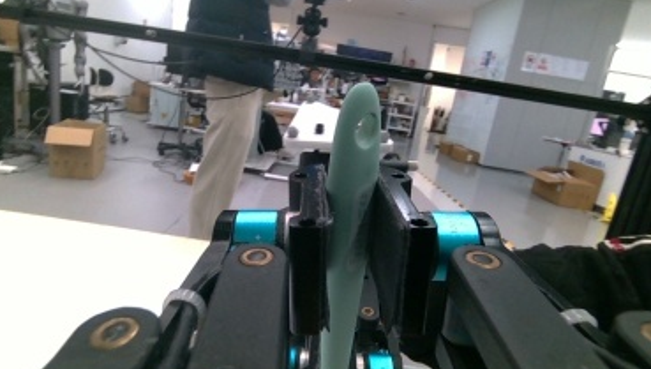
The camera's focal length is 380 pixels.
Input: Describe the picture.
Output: A black robot gripper with blue accents holds a green handle-like object upright in a lab, with a person standing and cardboard boxes on the floor behind it.
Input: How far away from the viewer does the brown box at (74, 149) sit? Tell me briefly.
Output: It's 8.2 ft away.
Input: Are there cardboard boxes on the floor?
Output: Yes, there are cardboard boxes on the floor.
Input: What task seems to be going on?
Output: Gripping a utensil-like object
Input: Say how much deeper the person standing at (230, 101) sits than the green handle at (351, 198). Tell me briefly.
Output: It's 4.0 ft deeper.
